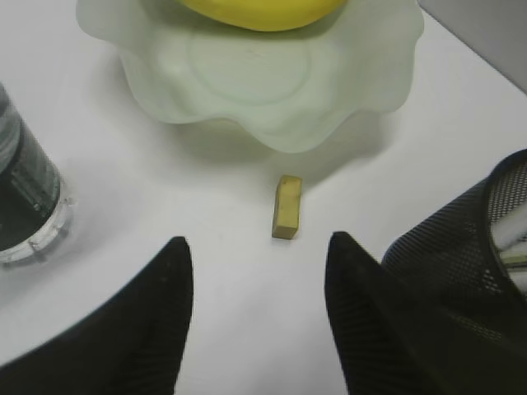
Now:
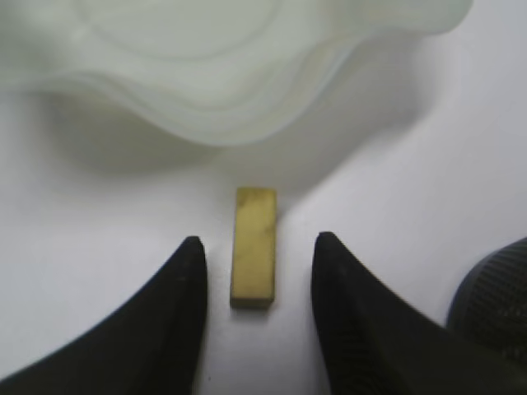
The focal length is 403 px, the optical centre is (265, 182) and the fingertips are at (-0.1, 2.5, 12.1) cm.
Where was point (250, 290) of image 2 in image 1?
[287, 223]
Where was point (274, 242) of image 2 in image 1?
[299, 204]
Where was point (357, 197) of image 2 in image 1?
[344, 189]
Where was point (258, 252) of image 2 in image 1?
[291, 205]
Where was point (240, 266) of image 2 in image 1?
[281, 211]
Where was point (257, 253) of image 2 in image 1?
[291, 206]
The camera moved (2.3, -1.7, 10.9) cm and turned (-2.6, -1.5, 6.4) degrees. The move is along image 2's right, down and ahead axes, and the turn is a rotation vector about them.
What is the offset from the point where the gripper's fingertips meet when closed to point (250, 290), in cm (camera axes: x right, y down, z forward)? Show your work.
Same point in image 1: (287, 223)
Lens distortion: small
With the camera's turn undone = (287, 223) rotated by (2.6, 1.5, -6.4) degrees = (301, 201)
Parallax in y = 201 - 290 = -89 px
Pixels from centre = 201 - 182 = 19 px
Depth = (focal length * move down - pixels from centre * move ahead) / parallax = (403 * (-1.7) - 19 * 10.9) / (-89) = (-685.1 - 207.1) / (-89) = -892.2 / (-89) = 10.0 cm
Right of the camera = (x - centre x) * depth / focal length = (250 - 265) * 10.0 / 403 = -0.4 cm
Down from the camera = (y - centre y) * depth / focal length = (290 - 182) * 10.0 / 403 = 2.7 cm
From the fingertips = (right, down, depth) - fingertips = (-0.4, 2.7, 10.0) - (-0.1, 2.5, 12.1) = (-0.3, 0.2, -2.1) cm
If I closed now, would that point be between the fingertips? yes
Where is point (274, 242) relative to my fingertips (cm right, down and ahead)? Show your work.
Same point in image 1: (299, 204)
Lens distortion: small
With the camera's turn undone = (299, 204) rotated by (2.6, 1.5, -6.4) degrees = (311, 181)
Parallax in y = 181 - 242 = -61 px
Pixels from centre = 181 - 182 = -1 px
Depth = (focal length * move down - pixels from centre * move ahead) / parallax = (403 * (-1.7) - (-1) * 10.9) / (-61) = (-685.1 - (-10.9)) / (-61) = -674.2 / (-61) = 11.1 cm
Right of the camera = (x - centre x) * depth / focal length = (274 - 265) * 11.1 / 403 = 0.2 cm
Down from the camera = (y - centre y) * depth / focal length = (242 - 182) * 11.1 / 403 = 1.7 cm
From the fingertips = (right, down, depth) - fingertips = (0.2, 1.7, 11.1) - (-0.1, 2.5, 12.1) = (0.3, -0.8, -1.0) cm
If I closed now, would that point be between the fingertips? maybe
